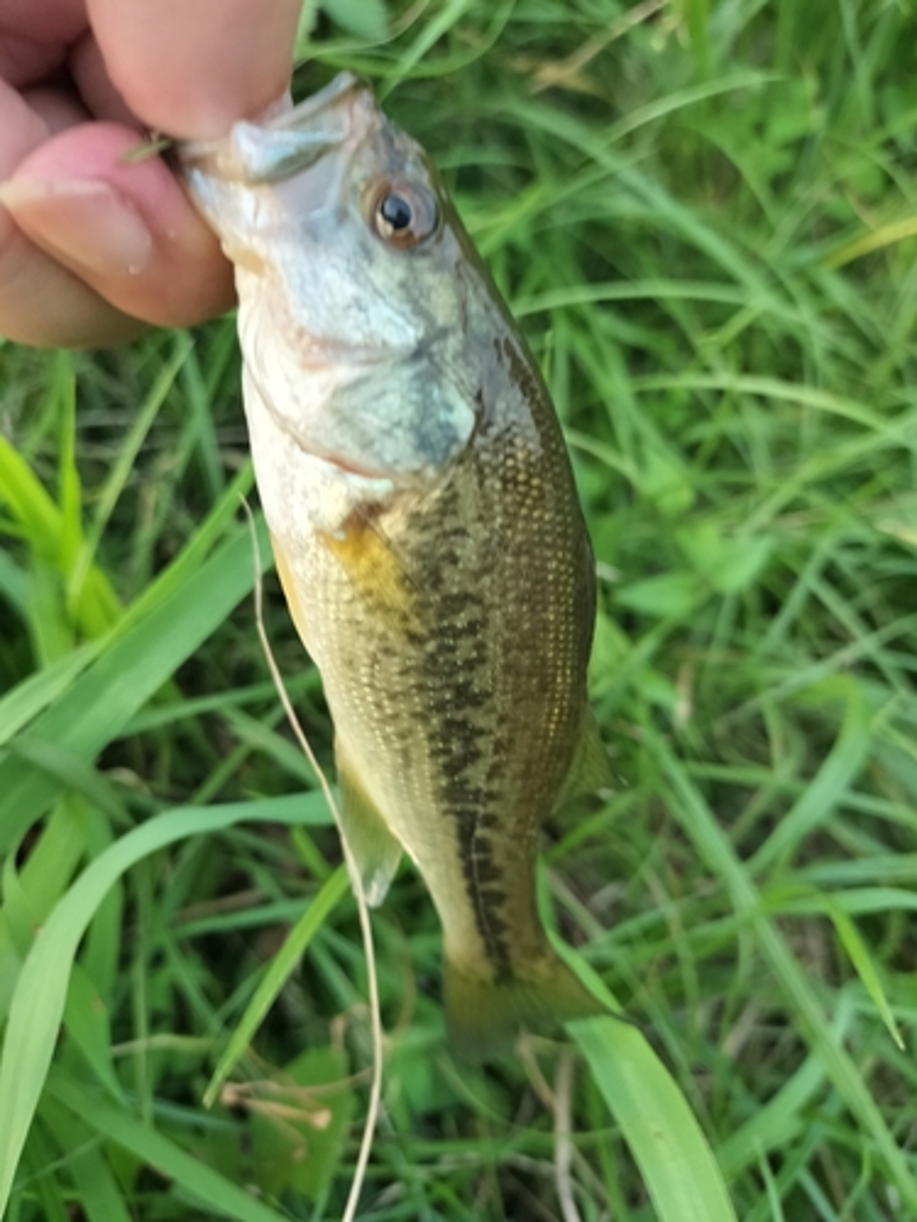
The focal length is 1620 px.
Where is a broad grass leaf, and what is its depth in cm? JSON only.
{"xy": [277, 976], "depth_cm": 23.8}
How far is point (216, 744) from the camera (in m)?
0.301
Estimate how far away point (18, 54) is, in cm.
23.2
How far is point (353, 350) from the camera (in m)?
0.209
